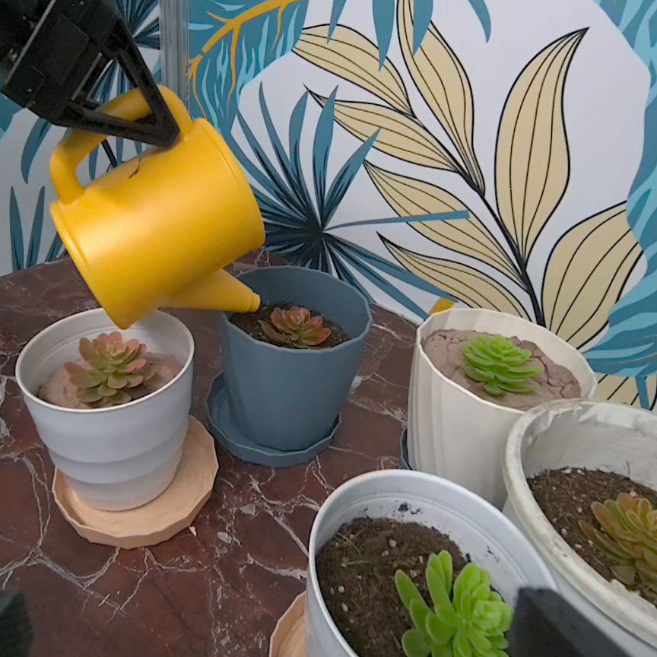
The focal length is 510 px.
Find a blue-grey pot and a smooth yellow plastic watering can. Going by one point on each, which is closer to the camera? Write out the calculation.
Blue-grey pot: pixel (288, 385), depth ≈ 41.7 cm
Smooth yellow plastic watering can: pixel (156, 226), depth ≈ 31.0 cm
Compare the depths: 31.0 < 41.7
Answer: smooth yellow plastic watering can
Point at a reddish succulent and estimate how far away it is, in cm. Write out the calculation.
Pixel: (293, 328)
Edges: (261, 327), (325, 327)
Apparent size = 325 − 261 = 64 px
Physical size ≈ 5.8 cm
Distance = focal length × physical size ÷ apparent size = 510 × 5.8 ÷ 64 = 46.2 cm
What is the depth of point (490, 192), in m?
0.60
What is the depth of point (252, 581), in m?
0.38
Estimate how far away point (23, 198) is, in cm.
75.3
